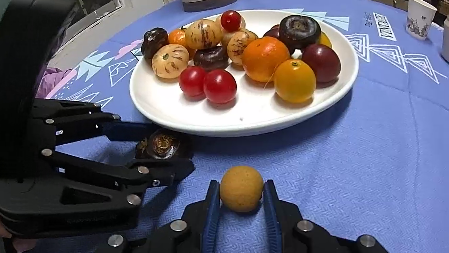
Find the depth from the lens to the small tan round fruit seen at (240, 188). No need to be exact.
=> 11 cm
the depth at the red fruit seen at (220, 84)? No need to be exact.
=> 18 cm
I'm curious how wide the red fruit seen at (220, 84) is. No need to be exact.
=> 3 cm
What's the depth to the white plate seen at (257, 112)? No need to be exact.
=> 18 cm
